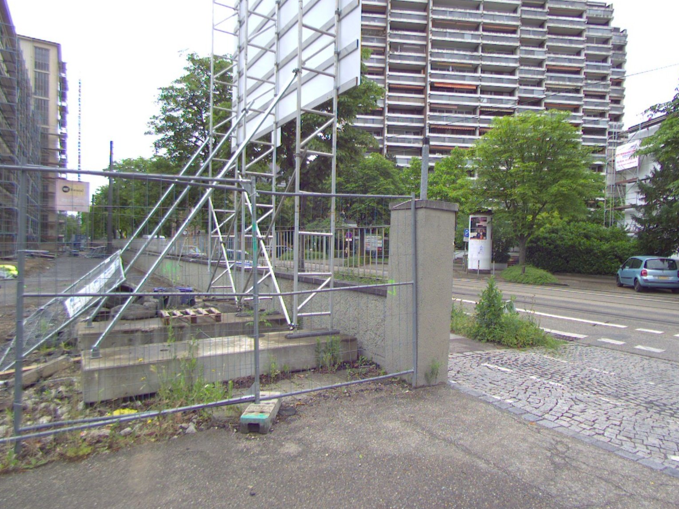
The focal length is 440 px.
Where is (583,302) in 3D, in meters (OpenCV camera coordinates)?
(7.46, 1.41, 13.12)

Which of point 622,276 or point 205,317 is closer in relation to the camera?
point 205,317

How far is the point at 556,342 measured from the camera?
788cm

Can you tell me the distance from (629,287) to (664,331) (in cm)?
1173

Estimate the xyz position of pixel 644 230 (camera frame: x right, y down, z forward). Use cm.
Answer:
(1762, -131, 2468)

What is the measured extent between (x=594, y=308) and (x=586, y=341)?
439 centimetres

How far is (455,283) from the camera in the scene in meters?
18.9

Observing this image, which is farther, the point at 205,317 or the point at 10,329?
the point at 10,329

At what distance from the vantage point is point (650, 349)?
769cm

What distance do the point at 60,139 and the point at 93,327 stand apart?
78121 millimetres

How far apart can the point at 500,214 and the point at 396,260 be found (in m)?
31.6

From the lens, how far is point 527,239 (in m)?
31.7

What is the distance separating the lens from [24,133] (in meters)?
47.3

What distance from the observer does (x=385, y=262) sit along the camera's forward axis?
5.01 m

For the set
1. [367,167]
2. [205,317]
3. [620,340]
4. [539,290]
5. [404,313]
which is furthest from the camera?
[367,167]

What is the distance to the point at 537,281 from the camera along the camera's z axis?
22.0 metres

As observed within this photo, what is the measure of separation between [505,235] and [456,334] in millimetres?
27887

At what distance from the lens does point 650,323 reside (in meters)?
9.84

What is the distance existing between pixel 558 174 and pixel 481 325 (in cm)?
2241

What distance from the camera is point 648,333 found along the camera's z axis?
8861 millimetres

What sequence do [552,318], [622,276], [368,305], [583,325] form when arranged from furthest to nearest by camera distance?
[622,276] > [552,318] > [583,325] > [368,305]

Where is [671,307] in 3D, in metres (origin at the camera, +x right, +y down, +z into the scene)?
(9.59, 1.48, 12.31)

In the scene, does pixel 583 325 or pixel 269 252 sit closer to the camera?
pixel 269 252
